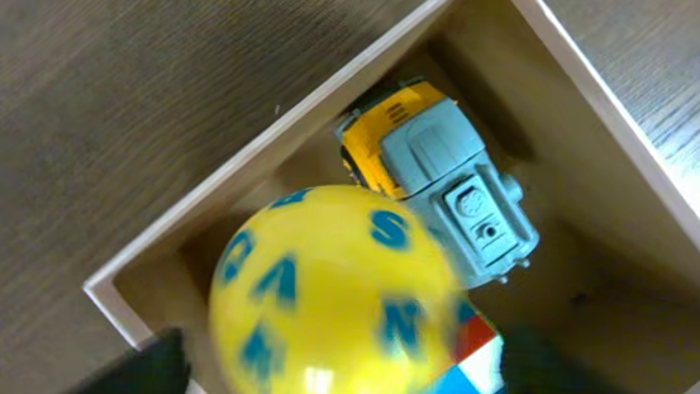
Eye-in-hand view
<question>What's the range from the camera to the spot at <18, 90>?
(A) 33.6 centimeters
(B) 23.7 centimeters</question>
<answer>B</answer>
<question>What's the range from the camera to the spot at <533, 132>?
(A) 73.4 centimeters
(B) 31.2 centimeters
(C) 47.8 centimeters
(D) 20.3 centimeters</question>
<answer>D</answer>
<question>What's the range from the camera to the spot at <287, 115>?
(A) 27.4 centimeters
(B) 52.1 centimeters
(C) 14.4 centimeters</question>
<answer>C</answer>
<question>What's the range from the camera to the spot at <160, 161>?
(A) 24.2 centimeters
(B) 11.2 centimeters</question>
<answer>A</answer>
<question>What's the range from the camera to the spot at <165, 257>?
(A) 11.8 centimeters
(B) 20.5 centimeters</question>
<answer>B</answer>
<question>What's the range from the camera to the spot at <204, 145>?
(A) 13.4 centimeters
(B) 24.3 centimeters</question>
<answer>B</answer>
